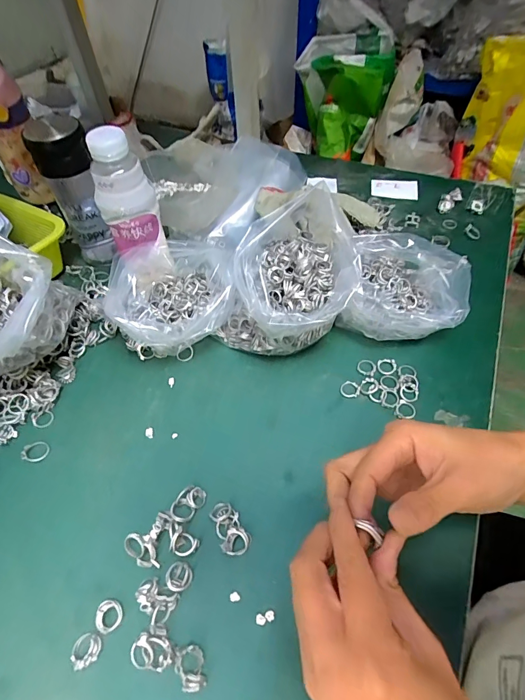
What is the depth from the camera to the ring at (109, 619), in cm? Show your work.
Edges: (107, 599), (107, 634)
Physical span across the view ≈ 2.8 cm
Span in pixels = 634 - 599 = 35 px
Focal length ≈ 390 px
Depth = focal length · physical span / span in pixels = 390 · 2.8 / 35 = 31.2 cm
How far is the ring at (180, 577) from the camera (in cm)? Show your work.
Edges: (179, 561), (179, 592)
Physical span across the view ≈ 2.6 cm
Span in pixels = 592 - 561 = 31 px
Depth = focal length · physical span / span in pixels = 390 · 2.6 / 31 = 32.7 cm
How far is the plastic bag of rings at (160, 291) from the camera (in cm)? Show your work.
Edges: (103, 301), (233, 301)
Physical span across the view ≈ 15.5 cm
Span in pixels = 233 - 103 = 130 px
Depth = focal length · physical span / span in pixels = 390 · 15.5 / 130 = 46.5 cm
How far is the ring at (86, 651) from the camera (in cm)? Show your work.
Edges: (94, 632), (77, 671)
Physical span across the view ≈ 3.3 cm
Span in pixels = √((94 - 77)² + (671 - 632)²) = 43 px
Depth = focal length · physical span / span in pixels = 390 · 3.3 / 43 = 29.9 cm
